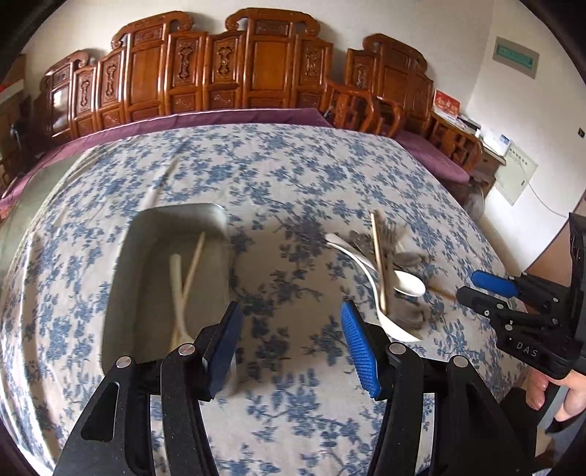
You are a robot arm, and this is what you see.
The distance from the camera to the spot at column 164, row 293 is 0.23 m.
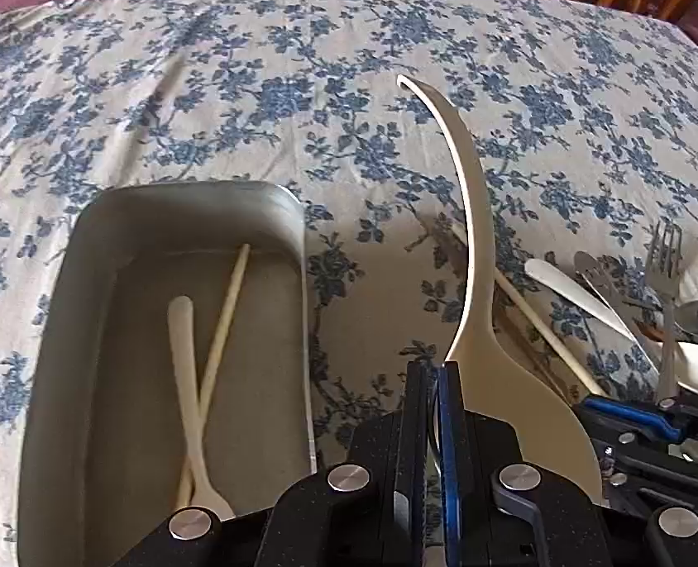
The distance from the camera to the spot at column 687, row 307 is 0.28 m.
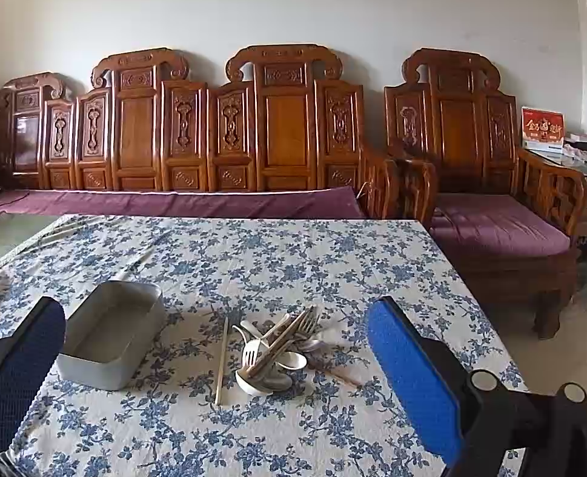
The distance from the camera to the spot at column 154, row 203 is 1.45 m.
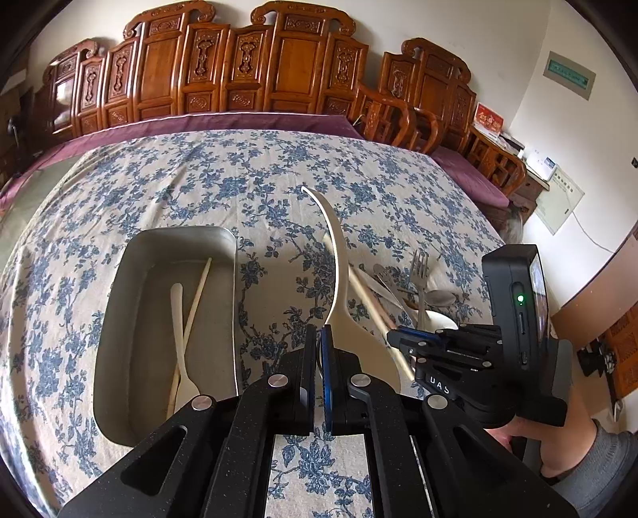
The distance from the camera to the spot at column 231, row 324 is 0.23 m.
